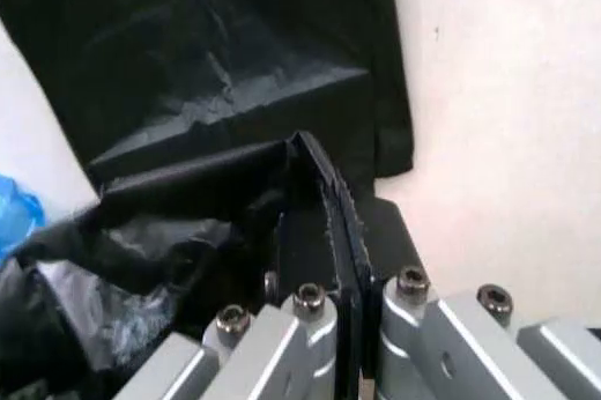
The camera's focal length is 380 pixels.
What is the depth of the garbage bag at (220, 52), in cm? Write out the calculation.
Actual span ≈ 36.8 cm
Edge pixels: (21, 52), (400, 52)
Apparent span = 400 - 21 = 379 px
Distance = focal length · actual span / apparent span = 380 · 36.8 / 379 = 36.9 cm
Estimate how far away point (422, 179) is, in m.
0.481
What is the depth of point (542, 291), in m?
0.540
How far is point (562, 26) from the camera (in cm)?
36.5
